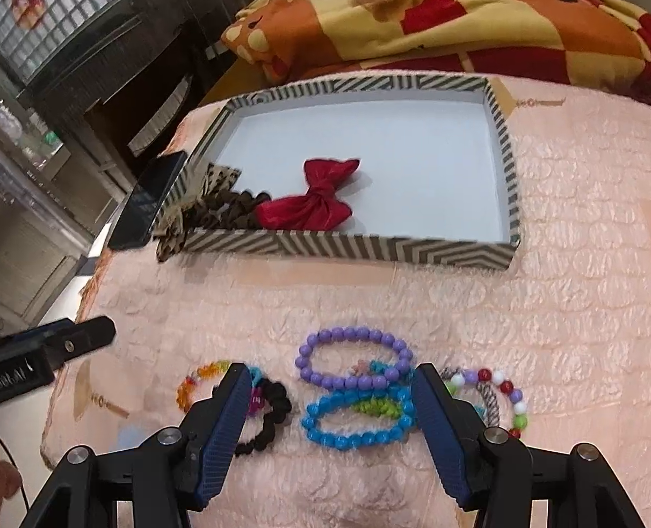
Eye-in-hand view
**Question:** Of the striped tray at pixel column 376, row 248 and the black scrunchie at pixel column 269, row 420, which is a longer way from the camera?
**Answer:** the striped tray

**Question:** Of the surface at column 462, row 17 and the surface at column 353, row 294, which is a longer way from the camera?
**Answer:** the surface at column 462, row 17

**Question:** Of the surface at column 274, row 384 and the red bow at pixel column 317, row 200, which is a longer way from the camera?
**Answer:** the red bow at pixel column 317, row 200

**Question:** Of the surface at column 259, row 38 and the surface at column 467, row 357, which is a longer way from the camera?
**Answer:** the surface at column 259, row 38

**Question:** The striped tray at pixel column 376, row 248 to the surface at column 287, row 525, how far? Measure in centimetres.
**Answer:** ~20.4 centimetres

**Question:** If you measured straight from the surface at column 274, row 384 to the red bow at pixel column 317, row 200 with a ruler, what would you get? Measure in centimetres.
**Answer:** ~15.0 centimetres

**Question:** the depth at the surface at column 287, row 525? Measure in centimetres.
**Answer:** ~16.6 centimetres

